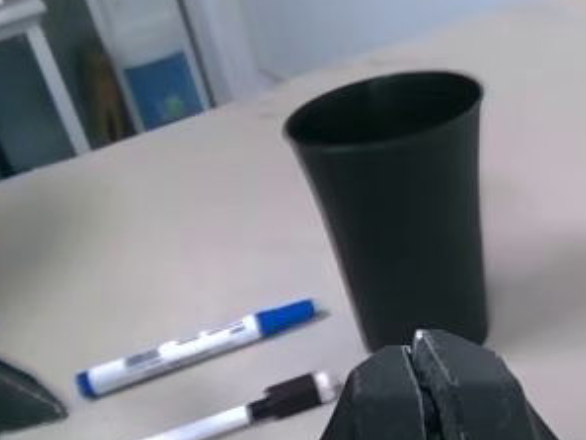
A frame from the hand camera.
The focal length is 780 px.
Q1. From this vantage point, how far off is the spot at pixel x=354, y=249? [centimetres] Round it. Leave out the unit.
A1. 33

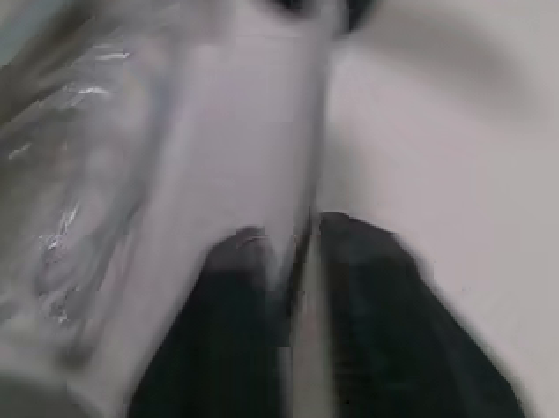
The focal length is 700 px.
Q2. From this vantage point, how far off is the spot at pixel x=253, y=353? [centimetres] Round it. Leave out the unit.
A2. 7

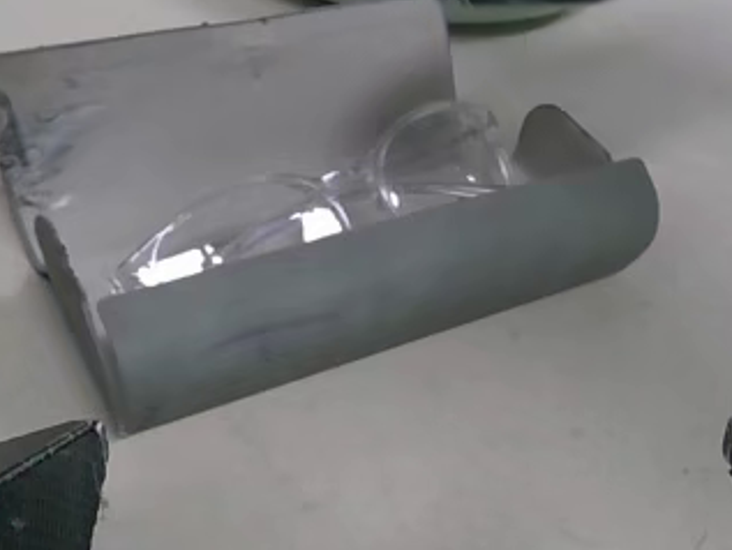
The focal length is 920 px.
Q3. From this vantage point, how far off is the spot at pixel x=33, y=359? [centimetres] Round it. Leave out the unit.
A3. 21

